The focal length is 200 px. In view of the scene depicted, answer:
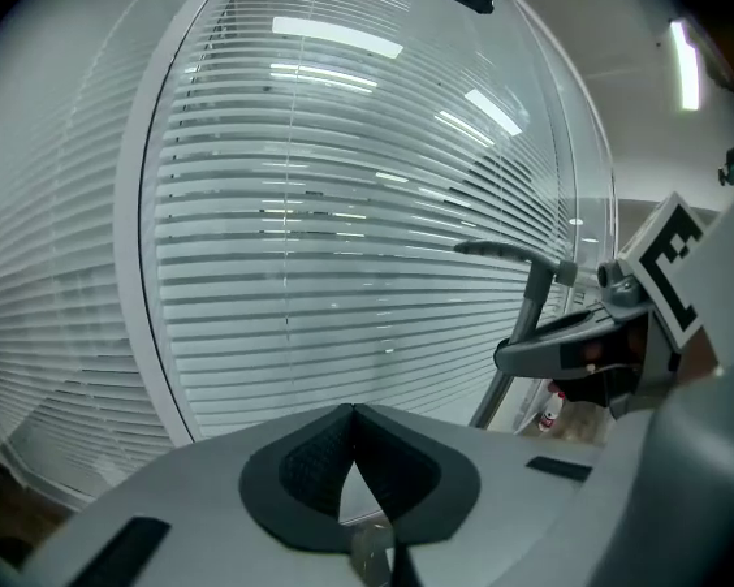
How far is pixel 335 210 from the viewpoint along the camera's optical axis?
0.217 metres

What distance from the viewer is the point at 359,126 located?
0.676 feet

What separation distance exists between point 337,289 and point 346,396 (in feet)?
0.555

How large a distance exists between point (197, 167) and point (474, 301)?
0.455 metres

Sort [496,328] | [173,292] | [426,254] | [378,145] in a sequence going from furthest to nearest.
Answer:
[496,328]
[426,254]
[378,145]
[173,292]

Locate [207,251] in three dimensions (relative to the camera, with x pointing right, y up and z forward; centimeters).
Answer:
(-16.7, 4.7, 17.0)

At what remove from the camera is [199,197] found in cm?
15.5

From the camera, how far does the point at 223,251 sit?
178 millimetres

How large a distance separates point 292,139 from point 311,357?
263 millimetres

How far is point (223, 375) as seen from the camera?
0.638ft

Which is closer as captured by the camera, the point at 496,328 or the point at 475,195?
the point at 475,195

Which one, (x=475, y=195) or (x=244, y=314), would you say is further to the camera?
(x=475, y=195)

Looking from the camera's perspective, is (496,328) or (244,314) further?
(496,328)

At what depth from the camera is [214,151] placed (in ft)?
0.483

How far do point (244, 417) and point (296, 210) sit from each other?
28.3 centimetres

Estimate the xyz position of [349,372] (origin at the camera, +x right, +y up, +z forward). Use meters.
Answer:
(-0.025, -0.116, 0.272)

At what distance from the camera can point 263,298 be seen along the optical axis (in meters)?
0.204

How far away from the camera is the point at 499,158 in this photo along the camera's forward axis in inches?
12.75

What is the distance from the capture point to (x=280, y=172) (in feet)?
0.601

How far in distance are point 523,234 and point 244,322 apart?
22.96 inches

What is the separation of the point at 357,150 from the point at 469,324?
1.151ft

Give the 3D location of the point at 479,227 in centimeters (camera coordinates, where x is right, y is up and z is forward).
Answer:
(19.9, 11.9, 31.8)

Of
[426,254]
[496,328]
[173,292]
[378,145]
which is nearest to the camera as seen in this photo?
[173,292]
